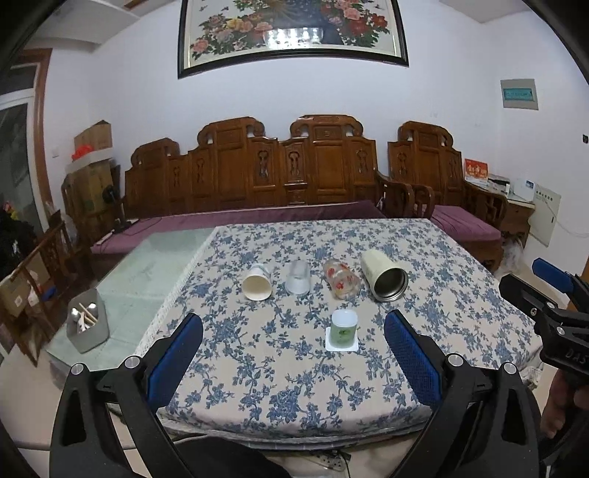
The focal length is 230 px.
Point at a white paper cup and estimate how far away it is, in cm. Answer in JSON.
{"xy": [257, 282], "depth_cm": 51.7}
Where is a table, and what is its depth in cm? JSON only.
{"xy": [460, 294], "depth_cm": 47.5}
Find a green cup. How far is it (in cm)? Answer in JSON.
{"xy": [343, 328], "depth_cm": 36.6}
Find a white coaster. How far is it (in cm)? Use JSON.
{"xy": [335, 348], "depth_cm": 39.3}
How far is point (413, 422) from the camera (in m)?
0.268
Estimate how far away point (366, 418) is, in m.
0.262
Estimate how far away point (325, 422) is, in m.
0.264
